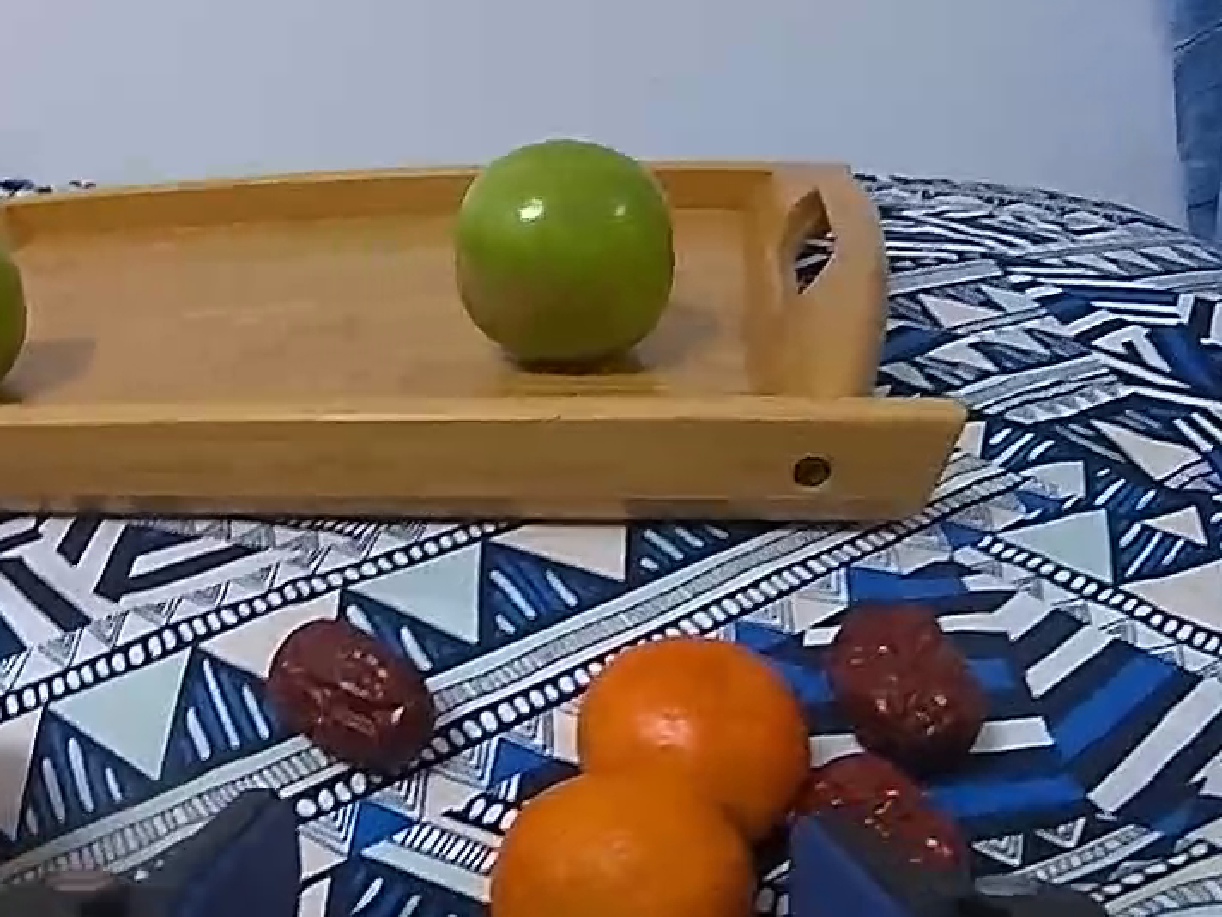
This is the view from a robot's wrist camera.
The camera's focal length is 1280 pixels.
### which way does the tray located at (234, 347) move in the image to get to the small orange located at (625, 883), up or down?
down

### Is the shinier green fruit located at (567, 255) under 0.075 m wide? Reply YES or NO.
YES.

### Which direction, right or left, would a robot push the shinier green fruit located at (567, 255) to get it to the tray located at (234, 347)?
left

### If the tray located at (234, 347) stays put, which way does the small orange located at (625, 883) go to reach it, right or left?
left

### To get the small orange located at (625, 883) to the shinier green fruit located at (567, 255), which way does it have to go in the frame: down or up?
up

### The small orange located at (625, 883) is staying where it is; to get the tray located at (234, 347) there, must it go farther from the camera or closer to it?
closer

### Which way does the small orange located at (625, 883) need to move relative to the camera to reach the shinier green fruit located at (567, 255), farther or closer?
farther

